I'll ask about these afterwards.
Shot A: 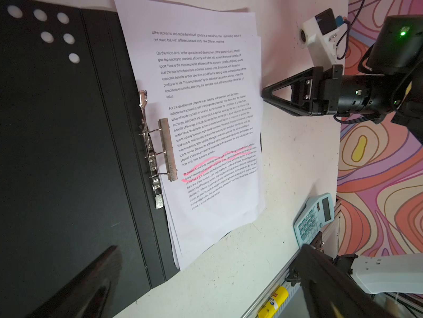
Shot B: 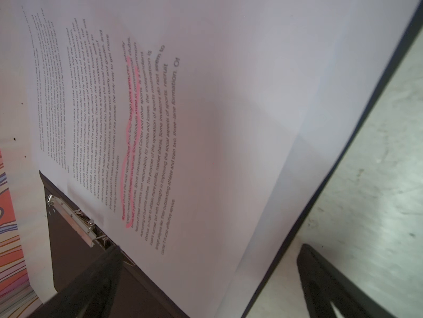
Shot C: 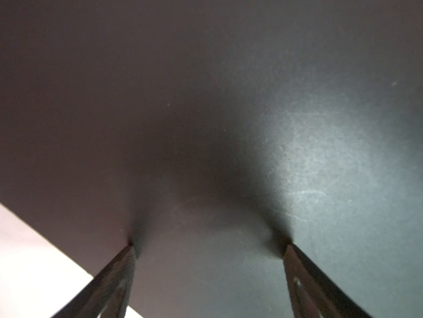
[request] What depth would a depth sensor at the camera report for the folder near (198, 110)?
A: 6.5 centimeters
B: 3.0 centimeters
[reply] A
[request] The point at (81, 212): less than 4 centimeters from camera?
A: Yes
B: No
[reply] B
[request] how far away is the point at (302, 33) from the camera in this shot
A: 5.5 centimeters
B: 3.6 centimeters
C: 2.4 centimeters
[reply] A
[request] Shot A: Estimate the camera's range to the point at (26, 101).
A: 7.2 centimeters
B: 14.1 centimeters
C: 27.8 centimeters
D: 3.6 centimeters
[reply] B
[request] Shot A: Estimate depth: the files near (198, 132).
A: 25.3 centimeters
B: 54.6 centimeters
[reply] A
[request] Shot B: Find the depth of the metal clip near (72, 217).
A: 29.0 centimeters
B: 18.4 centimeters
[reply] B
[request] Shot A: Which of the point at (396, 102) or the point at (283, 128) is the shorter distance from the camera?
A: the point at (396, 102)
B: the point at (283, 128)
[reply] A
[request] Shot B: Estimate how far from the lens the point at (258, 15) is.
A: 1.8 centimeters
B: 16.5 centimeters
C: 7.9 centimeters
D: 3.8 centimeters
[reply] C
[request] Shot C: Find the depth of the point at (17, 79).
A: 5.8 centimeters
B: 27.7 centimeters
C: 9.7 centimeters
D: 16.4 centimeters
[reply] A
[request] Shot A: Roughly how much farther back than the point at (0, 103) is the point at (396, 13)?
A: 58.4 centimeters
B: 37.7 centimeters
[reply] B
